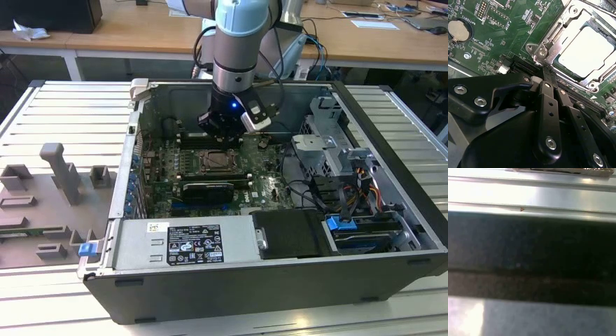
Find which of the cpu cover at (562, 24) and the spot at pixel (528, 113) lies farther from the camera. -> Probably the cpu cover at (562, 24).
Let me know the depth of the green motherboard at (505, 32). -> Approximately 5.3 in.
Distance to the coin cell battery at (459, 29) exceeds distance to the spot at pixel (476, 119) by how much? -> 2.5 in behind.
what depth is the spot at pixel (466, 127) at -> The spot at pixel (466, 127) sits about 2.6 in away.
